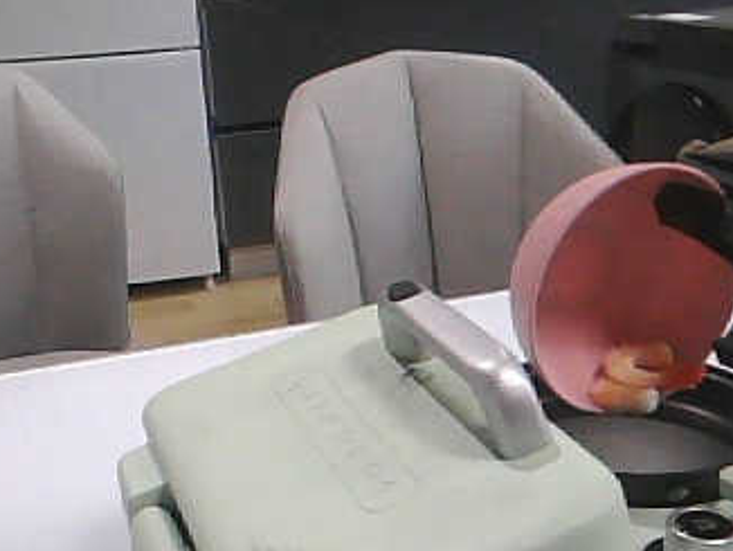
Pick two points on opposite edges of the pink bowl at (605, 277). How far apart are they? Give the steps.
Physical size: about 11.2 cm
Opposite edges: (516, 328), (702, 243)
Size in the image = sqrt((702 - 516)^2 + (328 - 243)^2) = 205 px
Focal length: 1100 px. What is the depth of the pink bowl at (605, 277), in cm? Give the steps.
Depth = focal length * physical size / size in the image = 1100 * 11.2 / 205 = 60.1 cm
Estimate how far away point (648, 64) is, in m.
2.40
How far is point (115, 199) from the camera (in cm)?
169.5
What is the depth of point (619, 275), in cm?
60.4
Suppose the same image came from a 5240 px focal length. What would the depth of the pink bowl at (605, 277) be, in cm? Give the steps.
Depth = focal length * physical size / size in the image = 5240 * 11.2 / 205 = 286.3 cm
